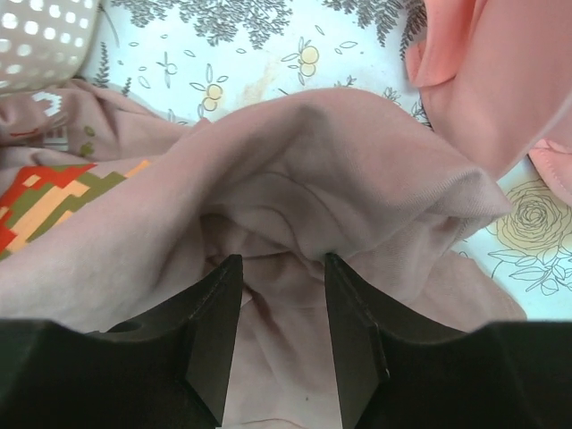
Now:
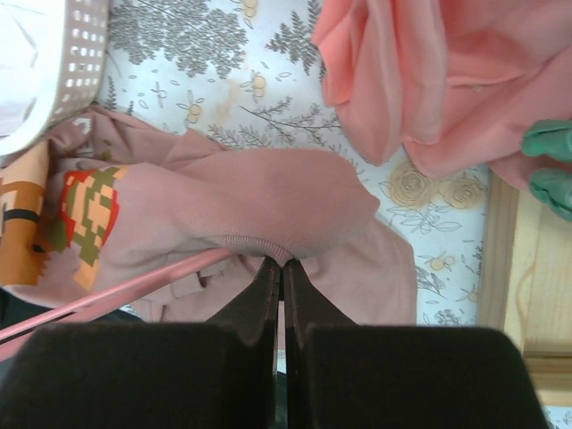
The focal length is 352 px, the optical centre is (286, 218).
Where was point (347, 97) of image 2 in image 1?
[452, 71]
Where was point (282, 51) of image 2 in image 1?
[348, 10]
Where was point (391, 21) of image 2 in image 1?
out of view
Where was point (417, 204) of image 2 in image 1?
[539, 248]
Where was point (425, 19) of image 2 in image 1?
out of view
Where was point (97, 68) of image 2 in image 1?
[84, 24]
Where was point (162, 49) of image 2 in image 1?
[176, 6]
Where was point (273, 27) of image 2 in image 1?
out of view
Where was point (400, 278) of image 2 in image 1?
hidden
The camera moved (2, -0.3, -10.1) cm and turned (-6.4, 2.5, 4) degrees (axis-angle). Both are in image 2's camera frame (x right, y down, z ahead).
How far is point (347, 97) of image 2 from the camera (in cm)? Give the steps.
In image 1: (452, 71)
Lens distortion: small
Corrected for the turn = (452, 71) rotated by (6.4, -2.5, -4) degrees = (430, 14)
Shift in x = 430 - 347 = 83 px
Pixels from centre = 430 - 286 = 144 px
Depth = (focal length × move right - pixels from centre × move ahead) / shift = (352 × 2 - 144 × (-10.1)) / 83 = (704 - (-1454.4)) / 83 = 2158.4 / 83 = 26.0 cm
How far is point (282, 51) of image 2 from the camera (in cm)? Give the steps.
In image 1: (348, 10)
Lens distortion: small
Corrected for the turn = (348, 10) rotated by (6.4, -2.5, -4) degrees = (319, -49)
Shift in y = -49 - 51 = -100 px
Pixels from centre = -49 - 218 = -267 px
Depth = (focal length × move down - pixels from centre × move ahead) / shift = (352 × (-0.3) - (-267) × (-10.1)) / (-100) = (-105.6 - 2696.7) / (-100) = -2802.3 / (-100) = 28.0 cm
